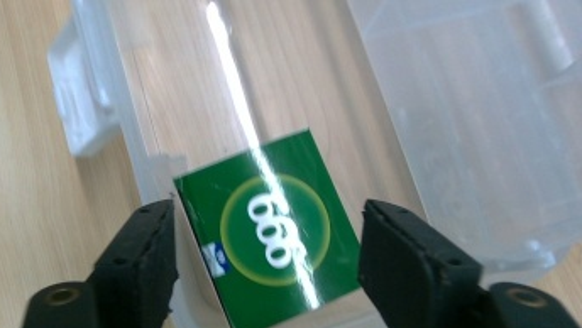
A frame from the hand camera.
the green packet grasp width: 2.9 in.
